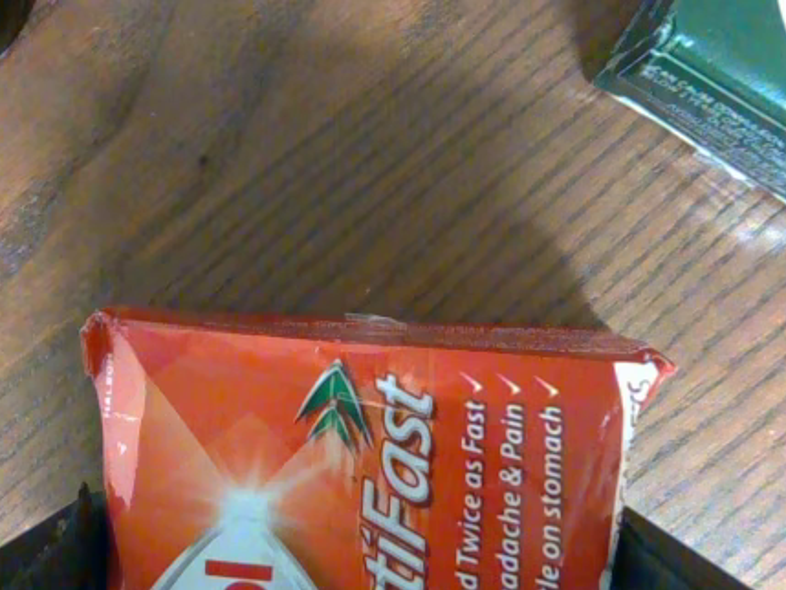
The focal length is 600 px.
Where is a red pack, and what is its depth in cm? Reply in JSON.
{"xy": [356, 458], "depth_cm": 7.9}
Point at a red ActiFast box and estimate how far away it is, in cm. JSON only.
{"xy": [356, 495], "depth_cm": 7.9}
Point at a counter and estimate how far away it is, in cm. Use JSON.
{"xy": [319, 165], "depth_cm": 11.0}
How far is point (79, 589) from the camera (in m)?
0.082
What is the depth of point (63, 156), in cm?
11.3
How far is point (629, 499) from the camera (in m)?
0.110
